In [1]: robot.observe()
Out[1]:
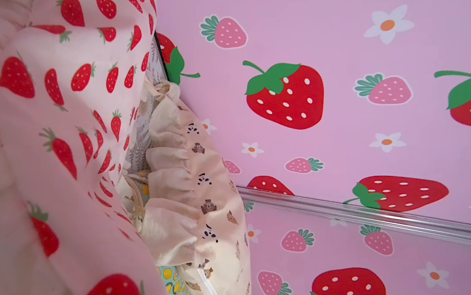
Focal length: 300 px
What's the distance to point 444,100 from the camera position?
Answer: 25.8 inches
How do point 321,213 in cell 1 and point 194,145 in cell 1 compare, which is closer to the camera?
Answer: Point 194,145 in cell 1
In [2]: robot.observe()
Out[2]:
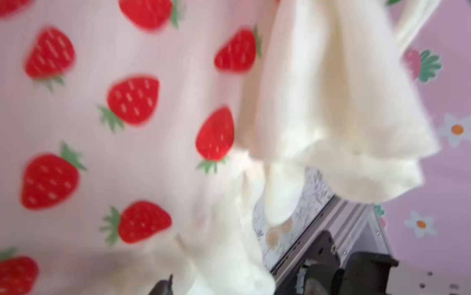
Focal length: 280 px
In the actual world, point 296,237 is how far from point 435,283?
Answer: 7.6 inches
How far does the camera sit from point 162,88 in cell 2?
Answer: 4.5 inches
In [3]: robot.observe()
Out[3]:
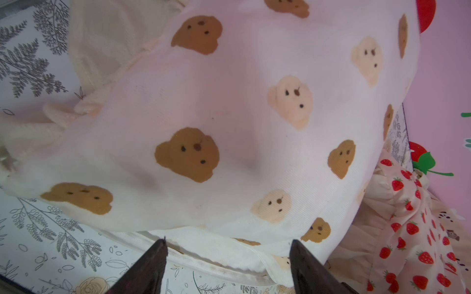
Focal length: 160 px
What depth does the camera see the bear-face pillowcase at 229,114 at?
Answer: 4.3 inches
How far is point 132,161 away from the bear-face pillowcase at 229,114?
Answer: 2.8 inches
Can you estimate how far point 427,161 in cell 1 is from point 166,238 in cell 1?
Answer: 24.1 inches
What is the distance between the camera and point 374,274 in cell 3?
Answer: 10.8 inches
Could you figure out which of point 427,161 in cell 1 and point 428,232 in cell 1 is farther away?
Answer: Point 428,232 in cell 1
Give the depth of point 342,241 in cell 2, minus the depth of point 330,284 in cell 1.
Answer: -13.2 inches
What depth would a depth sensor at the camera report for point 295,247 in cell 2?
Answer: 17.8 inches
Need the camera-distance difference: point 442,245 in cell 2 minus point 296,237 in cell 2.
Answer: 5.5 inches
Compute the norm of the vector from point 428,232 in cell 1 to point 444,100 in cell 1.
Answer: 16.4 inches
